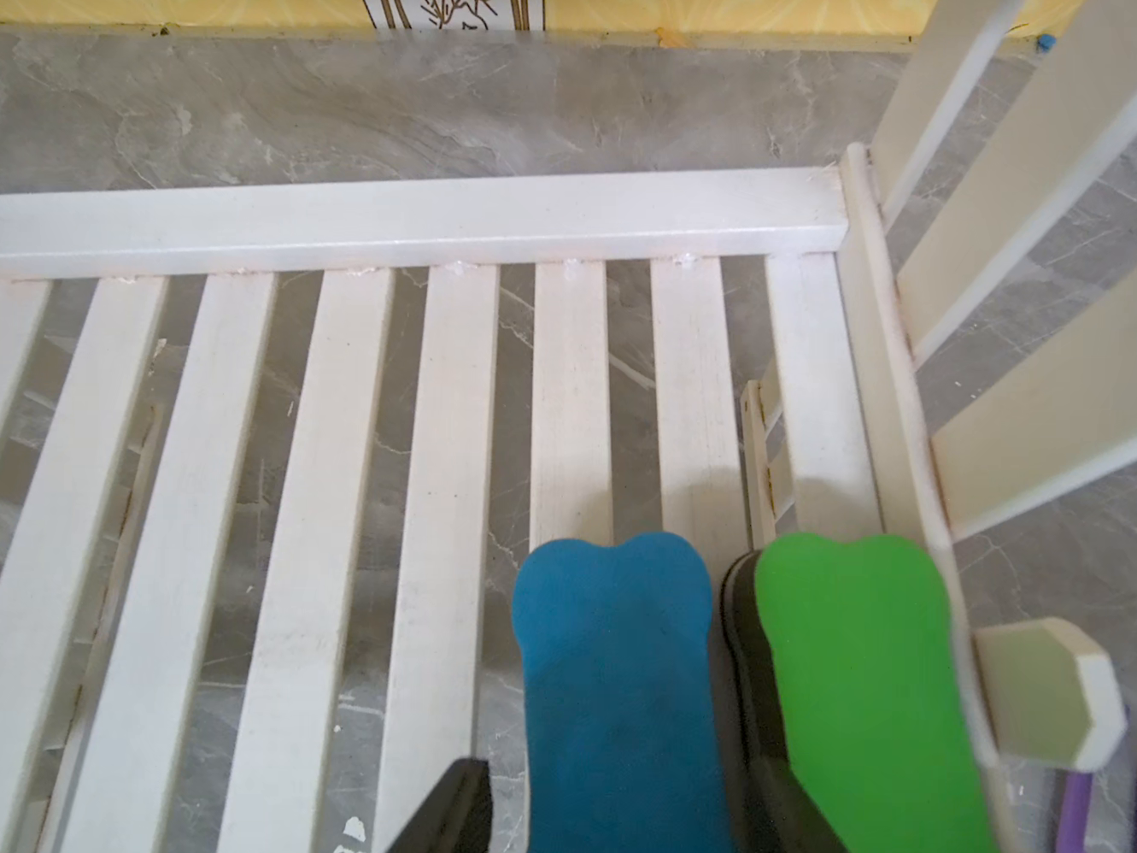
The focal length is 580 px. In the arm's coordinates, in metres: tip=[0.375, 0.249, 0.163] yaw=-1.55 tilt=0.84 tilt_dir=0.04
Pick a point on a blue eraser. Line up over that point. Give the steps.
Blue eraser: at (615, 699)
Spot straight below the gripper: (612, 785)
Error right in the picture: about 0.000 m
Error up in the picture: about 0.013 m
Picture right, in the arm's axes = (cos(yaw), sin(yaw)) = (cos(-1.55), sin(-1.55)) = (0.021, -1.000)
Picture up, in the arm's axes = (-sin(yaw), cos(yaw)) = (1.000, 0.021)
Move = error right * picture right + error up * picture up = 0.000 * (0.021, -1.000) + 0.013 * (1.000, 0.021) = (0.013, 0.000) m
Target = tip + move = (0.375, 0.249) + (0.013, 0.000) = (0.388, 0.249) m
Distance to move = sqrt(0.013^2 + 0.000^2) = 0.013 m
Lined up already (within 0.02 m)? 0.013 < 0.02, so yes
